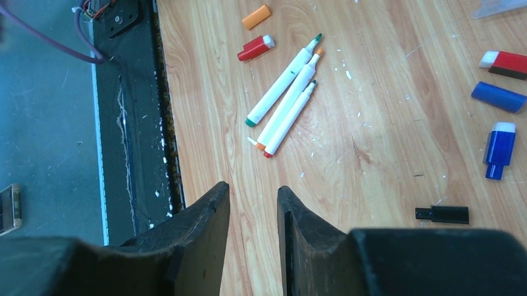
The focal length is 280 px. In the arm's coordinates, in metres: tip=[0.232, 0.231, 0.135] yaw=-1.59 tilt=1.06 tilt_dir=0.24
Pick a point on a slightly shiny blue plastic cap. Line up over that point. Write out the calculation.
Slightly shiny blue plastic cap: pixel (495, 95)
Where the gripper would land: (313, 191)
Offset right in the image ≈ 0.137 m
Offset up in the image ≈ 0.067 m
Image right, in the arm's axes = (cos(yaw), sin(yaw)) = (cos(-1.59), sin(-1.59)) = (-0.019, -1.000)
Image up, in the arm's axes = (-sin(yaw), cos(yaw)) = (1.000, -0.019)
Move = offset right × image right + offset up × image up = 0.137 × (-0.019, -1.000) + 0.067 × (1.000, -0.019) = (0.064, -0.138) m
Target = tip + move = (0.232, 0.231) + (0.064, -0.138) = (0.296, 0.093) m
Distance to move = √(0.064² + (-0.138)²) = 0.152 m
Lined up before the move (within 0.02 m)? 0.152 ≥ 0.02, so no
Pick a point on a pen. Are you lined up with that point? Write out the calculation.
Pen: pixel (267, 101)
Where the gripper would land: (313, 191)
Offset right in the image ≈ -0.043 m
Offset up in the image ≈ 0.089 m
Image right, in the arm's axes = (cos(yaw), sin(yaw)) = (cos(-1.59), sin(-1.59)) = (-0.019, -1.000)
Image up, in the arm's axes = (-sin(yaw), cos(yaw)) = (1.000, -0.019)
Move = offset right × image right + offset up × image up = -0.043 × (-0.019, -1.000) + 0.089 × (1.000, -0.019) = (0.090, 0.041) m
Target = tip + move = (0.232, 0.231) + (0.090, 0.041) = (0.322, 0.272) m
Distance to move = √(0.090² + 0.041²) = 0.099 m
Lined up (within 0.02 m)? 0.099 ≥ 0.02, so no
